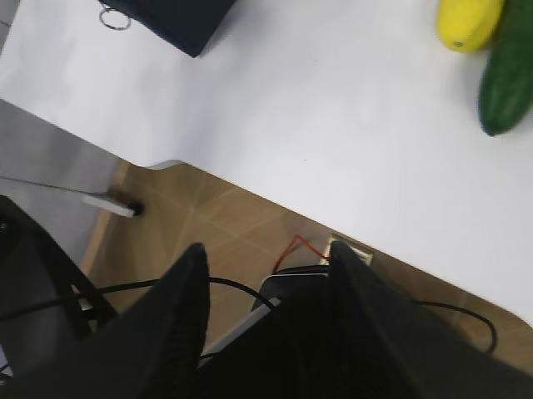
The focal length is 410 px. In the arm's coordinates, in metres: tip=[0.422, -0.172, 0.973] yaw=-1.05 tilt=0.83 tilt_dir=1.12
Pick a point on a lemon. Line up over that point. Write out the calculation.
Lemon: pixel (467, 22)
Spot straight below the gripper: (410, 273)
Offset right in the picture ≈ 0.057 m
Offset up in the picture ≈ 0.158 m
Picture right, in the arm's axes = (cos(yaw), sin(yaw)) = (cos(-1.05), sin(-1.05)) = (0.498, -0.867)
Picture up, in the arm's axes = (-sin(yaw), cos(yaw)) = (0.867, 0.498)
Move = offset right · picture right + offset up · picture up = 0.057 · (0.498, -0.867) + 0.158 · (0.867, 0.498) = (0.165, 0.029) m
Target = tip + move = (0.422, -0.172) + (0.165, 0.029) = (0.587, -0.143) m
Length of the move = √(0.165² + 0.029²) = 0.168 m
Lined up to begin with (within 0.02 m)? 0.168 ≥ 0.02, so no
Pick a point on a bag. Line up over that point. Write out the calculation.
Bag: pixel (186, 22)
Spot straight below the gripper: (410, 273)
Offset right in the picture ≈ -0.184 m
Offset up in the picture ≈ 0.245 m
Picture right, in the arm's axes = (cos(yaw), sin(yaw)) = (cos(-1.05), sin(-1.05)) = (0.498, -0.867)
Picture up, in the arm's axes = (-sin(yaw), cos(yaw)) = (0.867, 0.498)
Move = offset right · picture right + offset up · picture up = -0.184 · (0.498, -0.867) + 0.245 · (0.867, 0.498) = (0.121, 0.282) m
Target = tip + move = (0.422, -0.172) + (0.121, 0.282) = (0.543, 0.110) m
Length of the move = √(0.121² + 0.282²) = 0.307 m
Lined up to begin with (within 0.02 m)? 0.307 ≥ 0.02, so no
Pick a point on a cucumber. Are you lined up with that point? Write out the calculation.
Cucumber: pixel (505, 91)
Spot straight below the gripper: (410, 273)
Offset right in the picture ≈ 0.073 m
Offset up in the picture ≈ 0.109 m
Picture right, in the arm's axes = (cos(yaw), sin(yaw)) = (cos(-1.05), sin(-1.05)) = (0.498, -0.867)
Picture up, in the arm's axes = (-sin(yaw), cos(yaw)) = (0.867, 0.498)
Move = offset right · picture right + offset up · picture up = 0.073 · (0.498, -0.867) + 0.109 · (0.867, 0.498) = (0.131, -0.009) m
Target = tip + move = (0.422, -0.172) + (0.131, -0.009) = (0.553, -0.181) m
Length of the move = √(0.131² + (-0.009)²) = 0.131 m
Lined up (within 0.02 m)? 0.131 ≥ 0.02, so no
